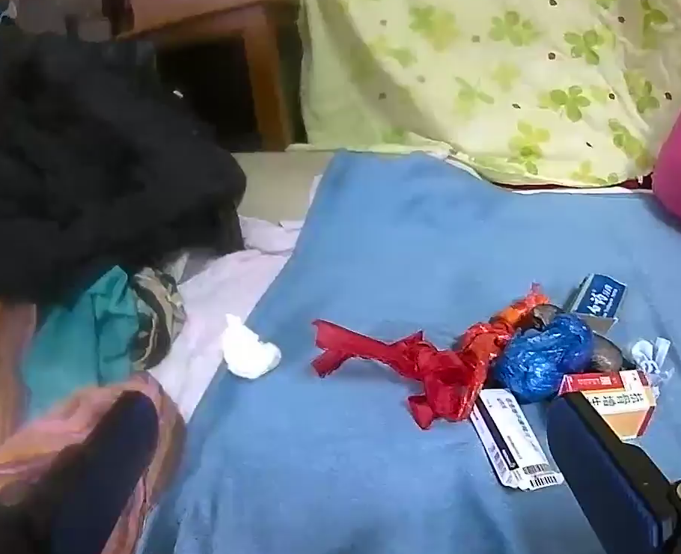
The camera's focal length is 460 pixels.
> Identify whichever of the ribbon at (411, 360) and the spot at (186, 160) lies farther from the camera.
the spot at (186, 160)
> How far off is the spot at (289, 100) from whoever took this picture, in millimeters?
1105 mm
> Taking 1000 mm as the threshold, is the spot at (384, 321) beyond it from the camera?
no
